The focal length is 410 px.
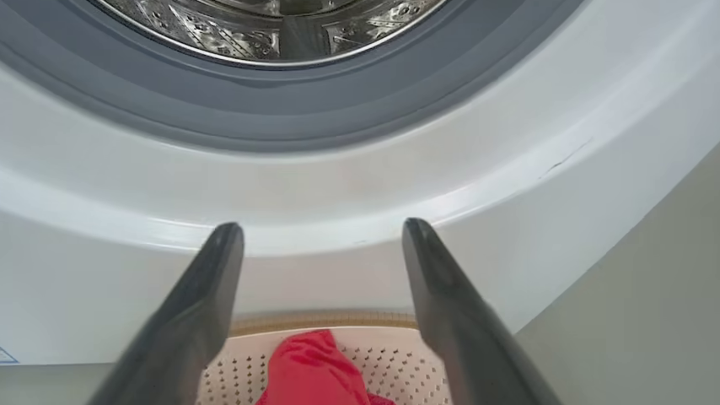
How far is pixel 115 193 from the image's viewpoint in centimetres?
26.1

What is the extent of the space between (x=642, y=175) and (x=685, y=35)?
0.09m

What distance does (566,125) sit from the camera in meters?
0.25

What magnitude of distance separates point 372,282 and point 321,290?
0.04 metres

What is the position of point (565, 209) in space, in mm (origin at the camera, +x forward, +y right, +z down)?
(289, 142, 5)

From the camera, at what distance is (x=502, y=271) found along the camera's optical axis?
344mm

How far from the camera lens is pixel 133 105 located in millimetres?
224

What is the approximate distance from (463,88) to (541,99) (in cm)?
4.6

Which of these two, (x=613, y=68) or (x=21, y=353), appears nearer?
(x=613, y=68)

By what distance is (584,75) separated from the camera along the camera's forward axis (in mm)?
226

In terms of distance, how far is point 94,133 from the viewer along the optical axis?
225 millimetres

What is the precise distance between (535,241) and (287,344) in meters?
0.21

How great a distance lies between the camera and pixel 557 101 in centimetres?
23.8

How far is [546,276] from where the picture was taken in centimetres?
35.4

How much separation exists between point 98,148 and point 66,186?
1.88 inches

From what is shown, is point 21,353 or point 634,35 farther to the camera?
point 21,353

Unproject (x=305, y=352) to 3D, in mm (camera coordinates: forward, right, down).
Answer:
(333, -44, 122)

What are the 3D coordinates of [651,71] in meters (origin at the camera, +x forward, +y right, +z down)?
(0.221, 0.157, -0.071)

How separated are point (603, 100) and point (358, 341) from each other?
0.879 ft

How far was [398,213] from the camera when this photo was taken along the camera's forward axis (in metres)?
0.29
